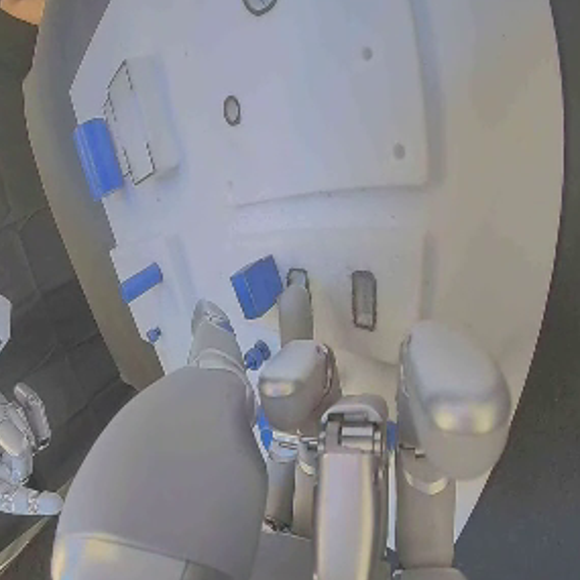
point-to-point distance the surface at 255,308–the surface at 78,426 (inches):
52.9
depth of the surface at 60,399 (inches):
34.4
the surface at 78,426 camera range (inches):
37.9
estimated depth of the surface at 287,108 (inches):
4.7
